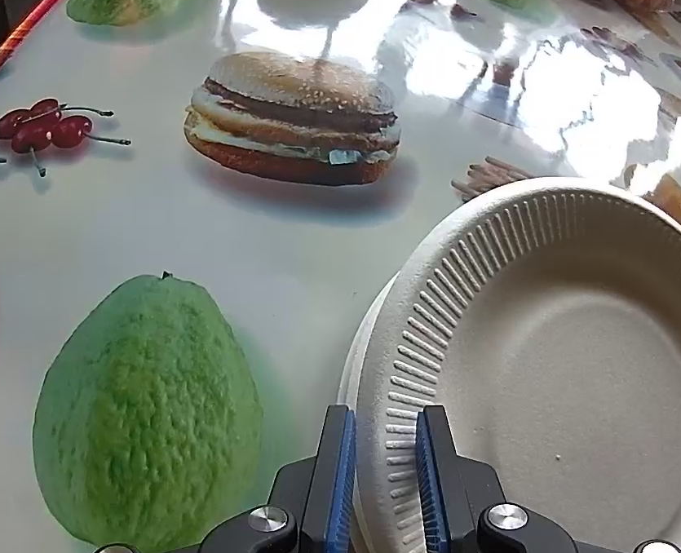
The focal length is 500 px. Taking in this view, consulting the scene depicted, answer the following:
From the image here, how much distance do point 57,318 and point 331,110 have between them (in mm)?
144

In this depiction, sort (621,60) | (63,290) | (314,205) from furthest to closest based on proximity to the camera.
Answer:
(621,60)
(314,205)
(63,290)

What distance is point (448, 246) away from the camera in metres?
0.141

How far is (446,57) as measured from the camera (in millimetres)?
260

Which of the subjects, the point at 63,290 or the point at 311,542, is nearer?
the point at 311,542

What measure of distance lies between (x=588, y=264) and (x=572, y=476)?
0.073 meters

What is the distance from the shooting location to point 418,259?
5.50 inches

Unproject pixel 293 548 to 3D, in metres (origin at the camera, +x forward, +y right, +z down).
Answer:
(0.075, -0.009, 0.045)

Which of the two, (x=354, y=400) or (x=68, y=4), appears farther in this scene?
(x=68, y=4)

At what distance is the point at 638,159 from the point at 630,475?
0.201 meters

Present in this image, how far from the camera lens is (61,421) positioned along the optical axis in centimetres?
13.4

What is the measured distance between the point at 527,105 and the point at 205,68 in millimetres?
172

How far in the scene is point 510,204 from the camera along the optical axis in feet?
0.493

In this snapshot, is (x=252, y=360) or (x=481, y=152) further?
(x=481, y=152)

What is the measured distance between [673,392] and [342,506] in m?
0.144

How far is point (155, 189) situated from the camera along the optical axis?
180mm

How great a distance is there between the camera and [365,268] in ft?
0.597

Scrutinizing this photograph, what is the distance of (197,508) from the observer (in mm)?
132

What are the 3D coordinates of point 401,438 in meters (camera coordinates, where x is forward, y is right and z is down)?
(0.122, 0.015, 0.041)

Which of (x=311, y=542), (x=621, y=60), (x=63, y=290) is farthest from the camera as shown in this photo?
(x=621, y=60)

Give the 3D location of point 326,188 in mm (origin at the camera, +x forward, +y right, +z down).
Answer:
(197, -6, -35)

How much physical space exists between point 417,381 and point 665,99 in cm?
34.3

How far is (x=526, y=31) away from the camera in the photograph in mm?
303
